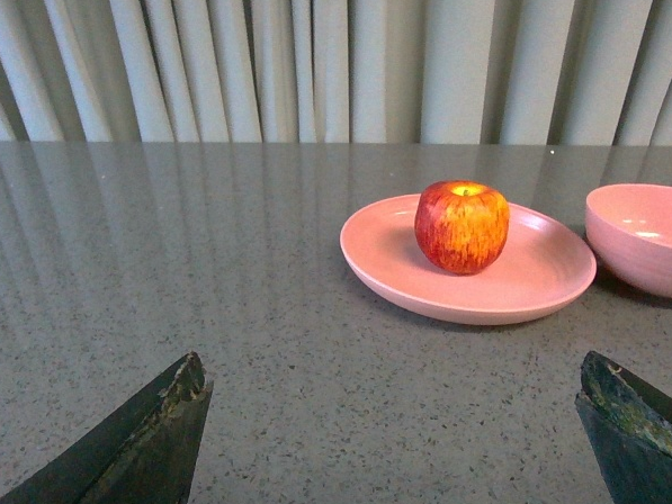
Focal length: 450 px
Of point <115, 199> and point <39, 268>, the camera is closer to point <39, 268>.
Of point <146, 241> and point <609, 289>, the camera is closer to point <609, 289>.
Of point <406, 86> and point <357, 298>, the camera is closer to point <357, 298>.
